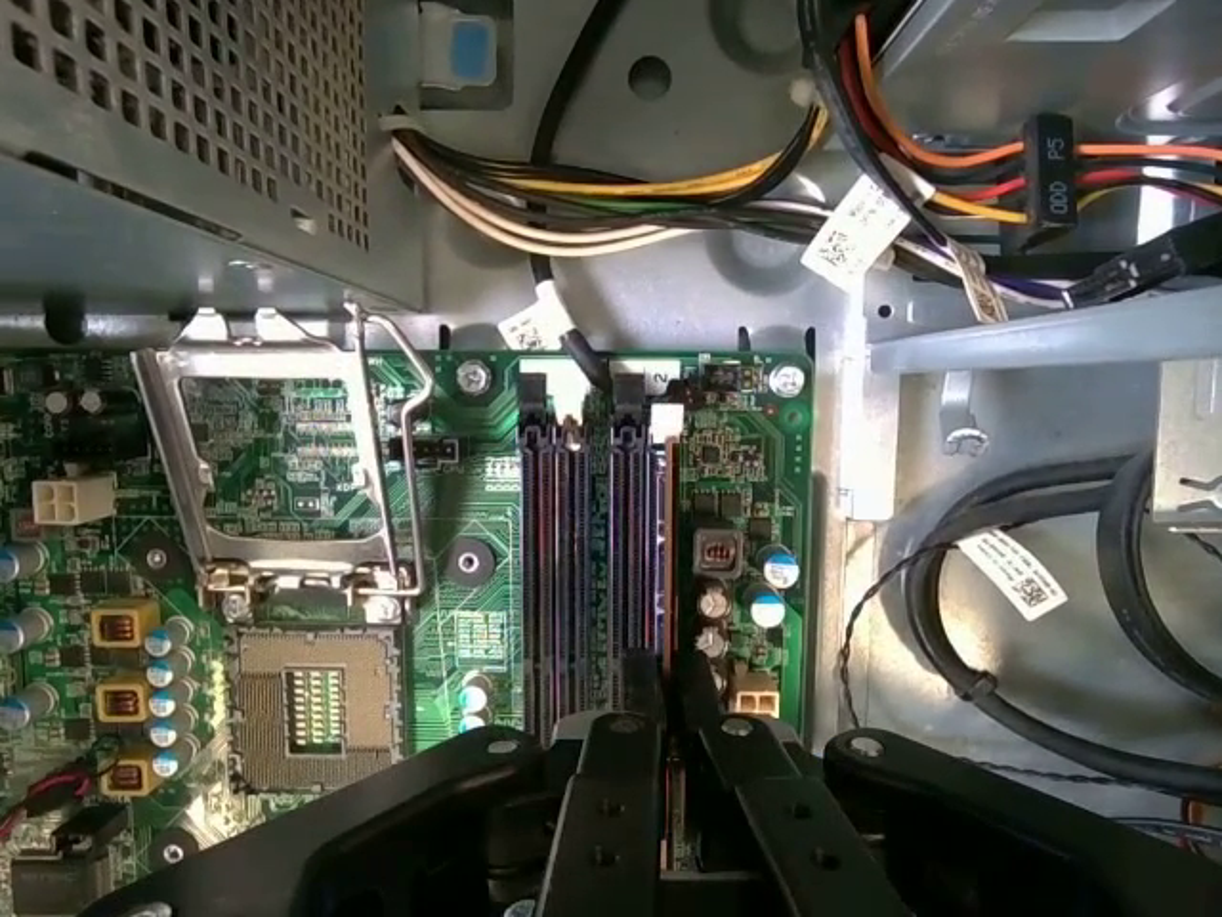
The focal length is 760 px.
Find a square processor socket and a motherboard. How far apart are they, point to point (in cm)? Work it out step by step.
Square processor socket: pixel (316, 696), depth ≈ 18.1 cm
Motherboard: pixel (291, 568), depth ≈ 17.2 cm
Offset across the image ≈ 3.2 cm
Depth offset = 18.1 − 17.2 = 0.9 cm
Straight-line distance = √(offset across the image² + depth offset²) = √(3.2² + 0.9²) = 3.3 cm
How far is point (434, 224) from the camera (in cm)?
17.8
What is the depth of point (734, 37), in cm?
17.5
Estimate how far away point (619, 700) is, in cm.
15.3
